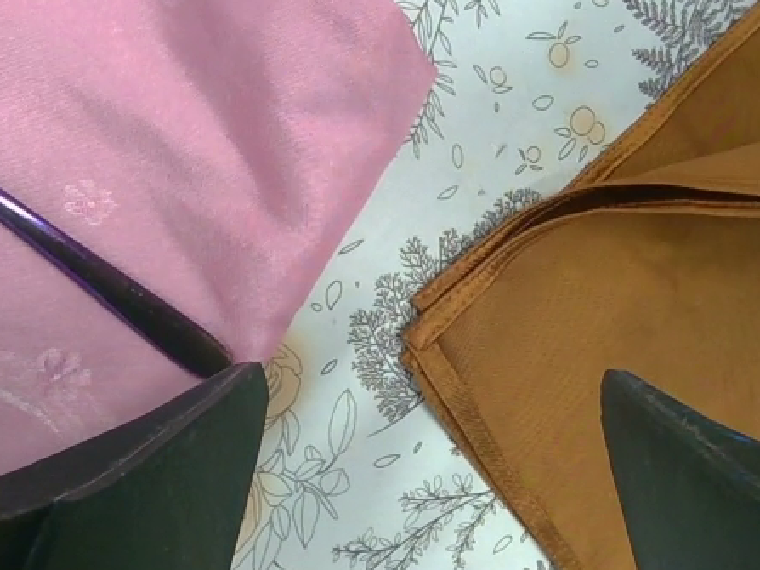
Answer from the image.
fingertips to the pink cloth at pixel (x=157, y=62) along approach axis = 2.6 inches
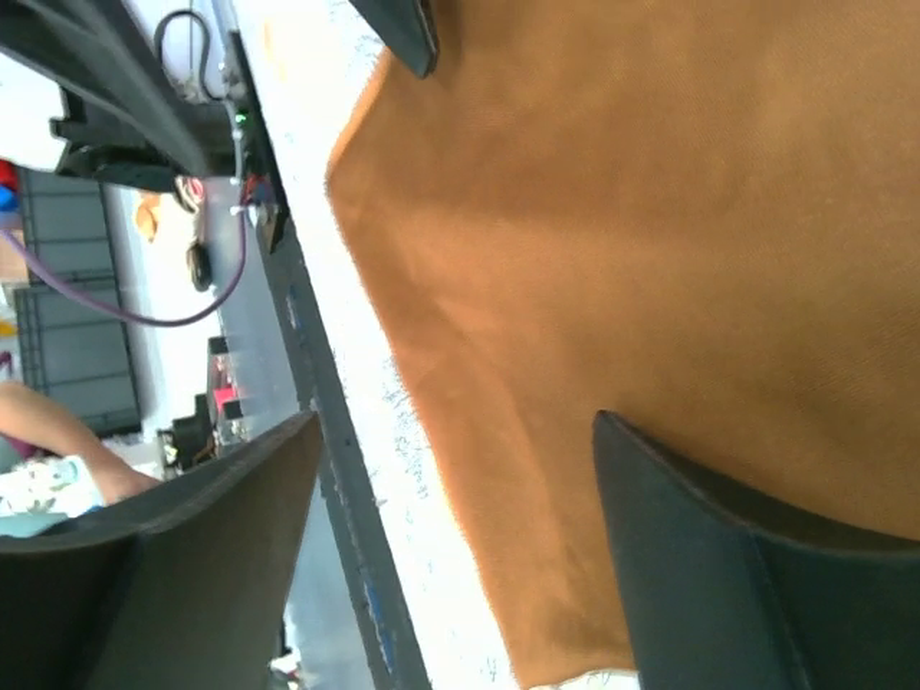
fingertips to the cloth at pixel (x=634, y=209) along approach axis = 1.4 inches
